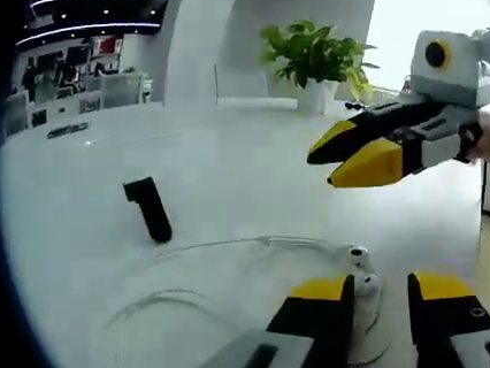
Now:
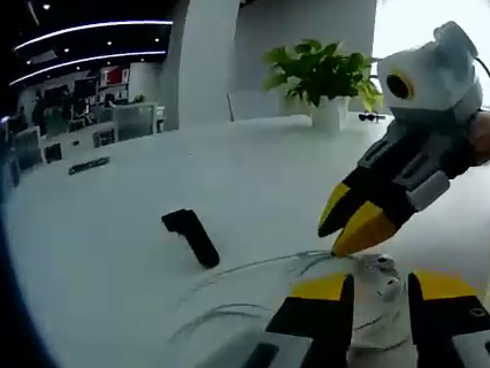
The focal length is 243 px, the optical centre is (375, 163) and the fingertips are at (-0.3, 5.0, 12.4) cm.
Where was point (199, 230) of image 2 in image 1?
[156, 200]
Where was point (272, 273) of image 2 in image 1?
[228, 257]
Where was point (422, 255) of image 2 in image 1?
[401, 249]
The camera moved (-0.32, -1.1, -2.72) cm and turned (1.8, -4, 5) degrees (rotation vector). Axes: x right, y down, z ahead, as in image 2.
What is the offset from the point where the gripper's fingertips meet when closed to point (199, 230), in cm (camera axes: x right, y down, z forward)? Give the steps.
Match in image 1: (156, 200)
Lens distortion: too large to triangulate
Estimated depth ≈ 16.6 cm
Right of the camera ≈ -15.5 cm
Down from the camera ≈ 5.9 cm
Offset = (right, down, depth) - fingertips = (-15.5, 5.9, 16.6) - (-0.3, 5.0, 12.4) = (-15.2, 0.9, 4.2) cm
Between the fingers? no
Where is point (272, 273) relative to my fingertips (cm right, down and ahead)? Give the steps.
Match in image 1: (228, 257)
Lens distortion: too large to triangulate
Estimated depth ≈ 16.1 cm
Right of the camera ≈ -8.0 cm
Down from the camera ≈ 8.4 cm
Offset = (right, down, depth) - fingertips = (-8.0, 8.4, 16.1) - (-0.3, 5.0, 12.4) = (-7.7, 3.4, 3.7) cm
Between the fingers? no
